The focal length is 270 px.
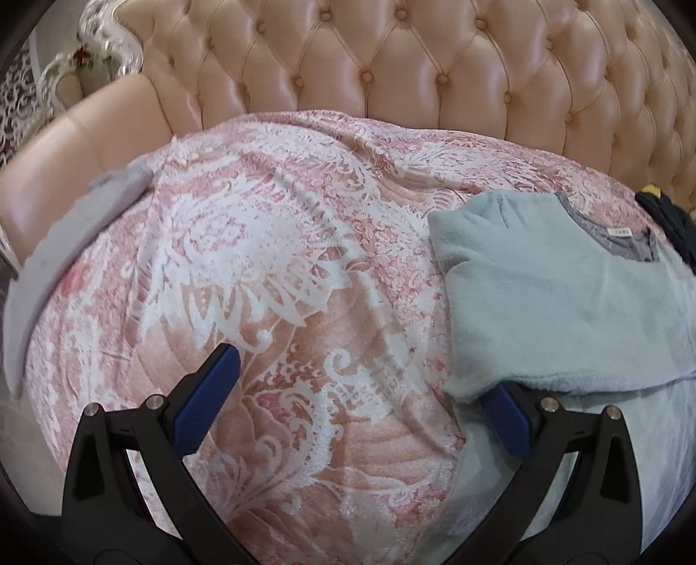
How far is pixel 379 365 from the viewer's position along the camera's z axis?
0.125 meters

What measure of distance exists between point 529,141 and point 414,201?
1.348 feet

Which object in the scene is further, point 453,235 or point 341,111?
point 341,111

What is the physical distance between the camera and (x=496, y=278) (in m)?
0.134

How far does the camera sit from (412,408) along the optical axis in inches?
4.26

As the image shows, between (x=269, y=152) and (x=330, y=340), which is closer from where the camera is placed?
(x=330, y=340)

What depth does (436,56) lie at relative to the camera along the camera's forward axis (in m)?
0.339

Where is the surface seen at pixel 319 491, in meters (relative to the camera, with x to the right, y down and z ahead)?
(-0.014, 0.096, 0.088)

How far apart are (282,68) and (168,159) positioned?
28.5 cm

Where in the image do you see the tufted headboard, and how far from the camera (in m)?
(392, 65), 0.373 m

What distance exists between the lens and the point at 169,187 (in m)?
0.253

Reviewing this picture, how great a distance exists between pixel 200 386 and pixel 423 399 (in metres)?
0.095

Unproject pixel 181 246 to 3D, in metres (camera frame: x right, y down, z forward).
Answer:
(-0.134, -0.021, 0.182)

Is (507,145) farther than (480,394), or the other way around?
(507,145)

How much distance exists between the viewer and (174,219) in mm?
207

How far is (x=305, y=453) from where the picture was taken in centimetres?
10.0

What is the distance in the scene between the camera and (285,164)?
27.7 centimetres

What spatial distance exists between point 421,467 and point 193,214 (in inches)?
9.99
